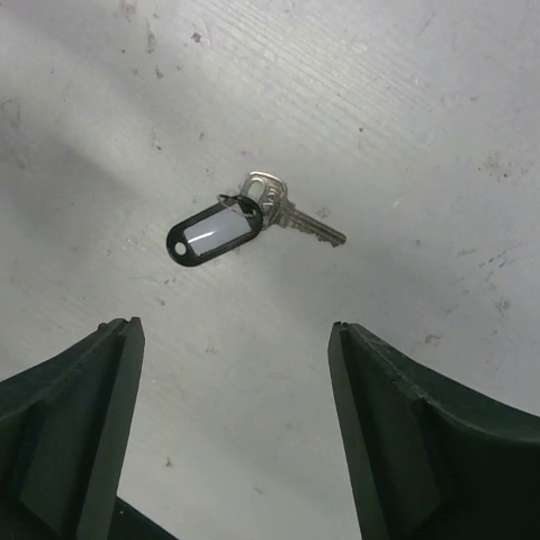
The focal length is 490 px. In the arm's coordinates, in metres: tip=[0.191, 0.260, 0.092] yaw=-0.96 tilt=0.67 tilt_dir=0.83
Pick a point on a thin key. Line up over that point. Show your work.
Thin key: pixel (262, 186)
Where the gripper would land: (266, 269)
Offset right in the image ≈ -0.002 m
Offset up in the image ≈ 0.039 m
Image right, in the arm's axes = (cos(yaw), sin(yaw)) = (cos(-0.96), sin(-0.96)) = (0.574, -0.819)
Image up, in the arm's axes = (-sin(yaw), cos(yaw)) = (0.819, 0.574)
Move = offset right × image right + offset up × image up = -0.002 × (0.574, -0.819) + 0.039 × (0.819, 0.574) = (0.031, 0.024) m
Goal = tip + move = (0.191, 0.260) + (0.031, 0.024) = (0.222, 0.284) m
Length of the move = √(0.031² + 0.024²) = 0.039 m
Lined up before moving (within 0.02 m)? 0.039 ≥ 0.02, so no
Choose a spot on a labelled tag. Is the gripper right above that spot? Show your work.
Labelled tag: pixel (225, 225)
Where the gripper would land: (266, 269)
Offset right in the image ≈ -0.019 m
Offset up in the image ≈ 0.020 m
Image right, in the arm's axes = (cos(yaw), sin(yaw)) = (cos(-0.96), sin(-0.96)) = (0.574, -0.819)
Image up, in the arm's axes = (-sin(yaw), cos(yaw)) = (0.819, 0.574)
Move = offset right × image right + offset up × image up = -0.019 × (0.574, -0.819) + 0.020 × (0.819, 0.574) = (0.005, 0.027) m
Goal = tip + move = (0.191, 0.260) + (0.005, 0.027) = (0.196, 0.287) m
Length of the move = √(0.005² + 0.027²) = 0.027 m
Lined up (within 0.02 m)? 0.027 ≥ 0.02, so no
